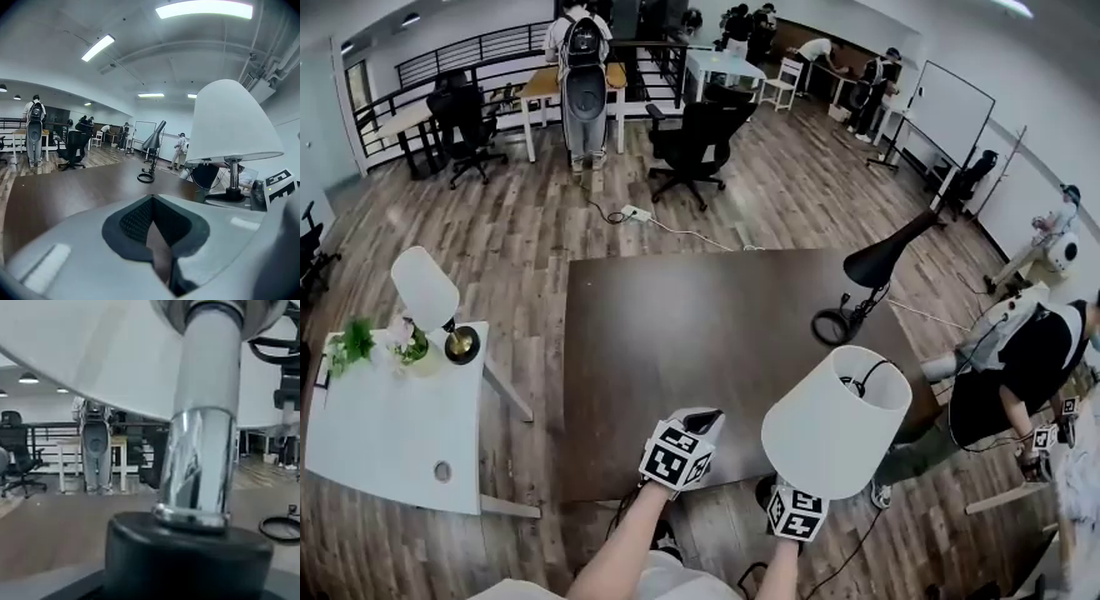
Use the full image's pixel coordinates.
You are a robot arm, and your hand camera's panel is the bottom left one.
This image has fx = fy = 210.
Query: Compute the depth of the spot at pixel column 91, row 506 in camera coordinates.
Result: 73.1 cm
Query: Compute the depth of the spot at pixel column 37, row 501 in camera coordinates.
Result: 77.5 cm
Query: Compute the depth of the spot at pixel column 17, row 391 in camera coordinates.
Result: 425.2 cm
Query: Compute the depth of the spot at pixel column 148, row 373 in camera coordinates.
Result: 14.4 cm
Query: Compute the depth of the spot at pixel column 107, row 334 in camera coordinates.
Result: 13.2 cm
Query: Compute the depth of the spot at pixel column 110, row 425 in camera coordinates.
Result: 270.9 cm
